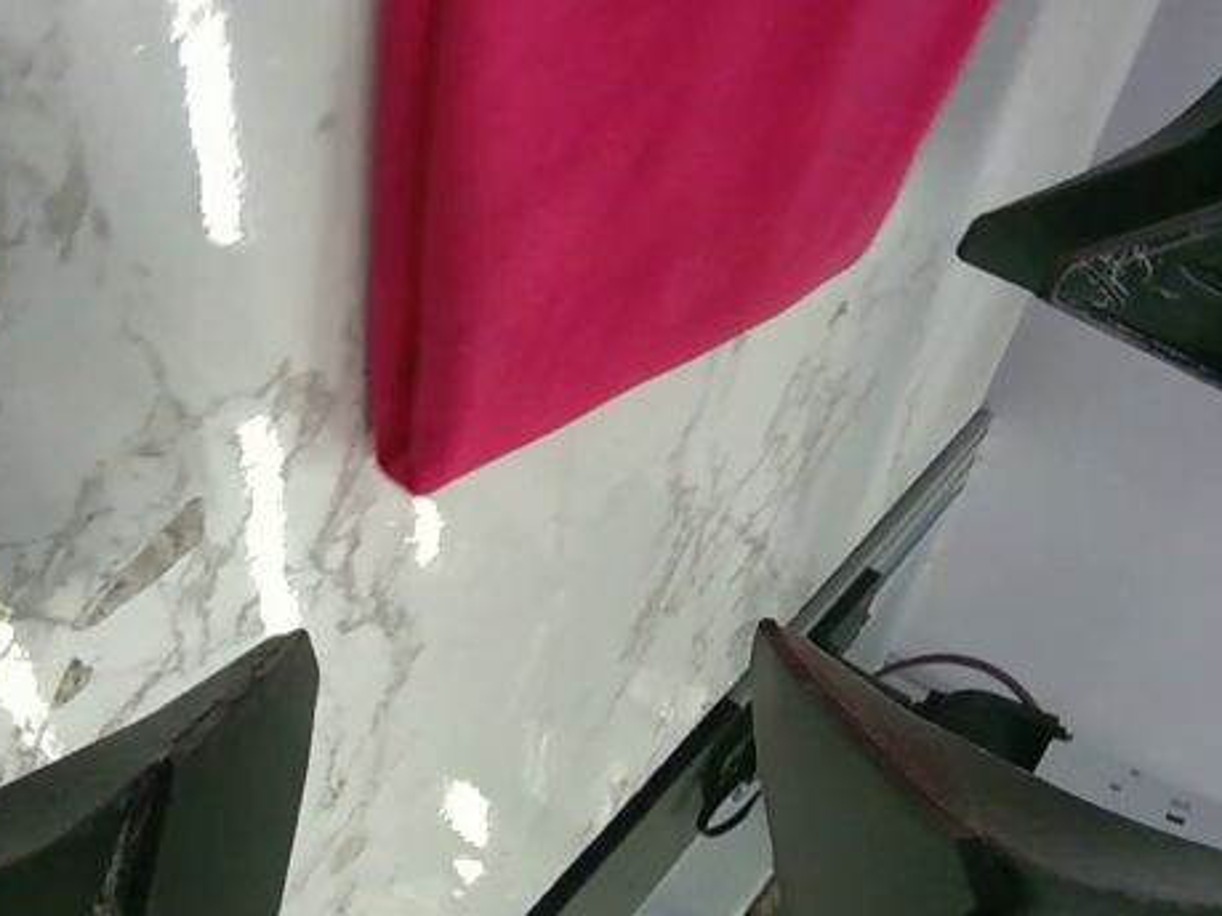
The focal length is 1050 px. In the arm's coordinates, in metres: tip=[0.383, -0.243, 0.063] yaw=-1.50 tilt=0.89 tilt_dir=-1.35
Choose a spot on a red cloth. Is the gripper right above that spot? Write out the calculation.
Red cloth: at (666, 83)
Where the gripper would land: (271, 482)
Offset right in the image ≈ 0.083 m
Offset up in the image ≈ 0.046 m
Image right, in the arm's axes = (cos(yaw), sin(yaw)) = (cos(-1.50), sin(-1.50)) = (0.071, -0.997)
Image up, in the arm's axes = (-sin(yaw), cos(yaw)) = (0.997, 0.071)
Move = offset right * image right + offset up * image up = 0.083 * (0.071, -0.997) + 0.046 * (0.997, 0.071) = (0.052, -0.079) m
Target = tip + move = (0.383, -0.243) + (0.052, -0.079) = (0.435, -0.322) m
Distance to move = sqrt(0.052^2 + (-0.079)^2) = 0.095 m
Lined up (within 0.02 m)? 0.095 >= 0.02, so no
